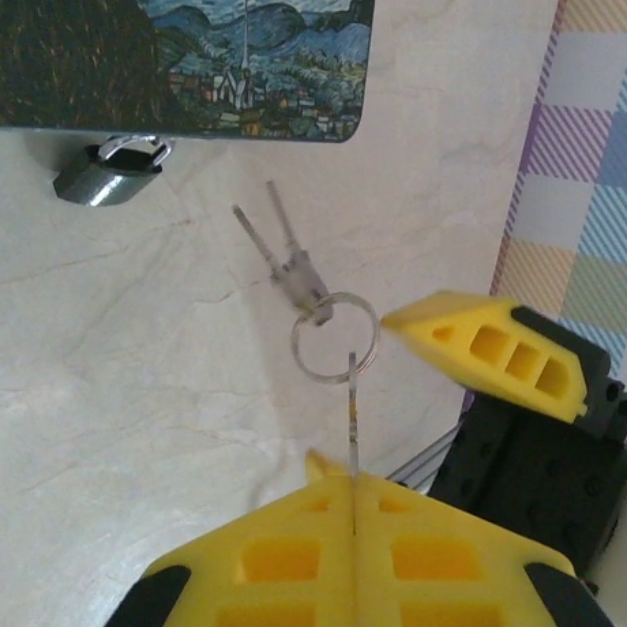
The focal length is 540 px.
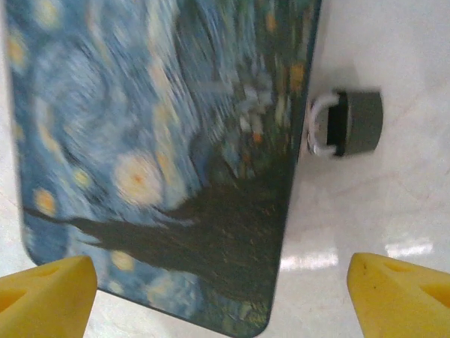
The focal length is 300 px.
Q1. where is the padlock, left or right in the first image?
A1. left

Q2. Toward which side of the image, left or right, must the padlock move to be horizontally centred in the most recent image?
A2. left

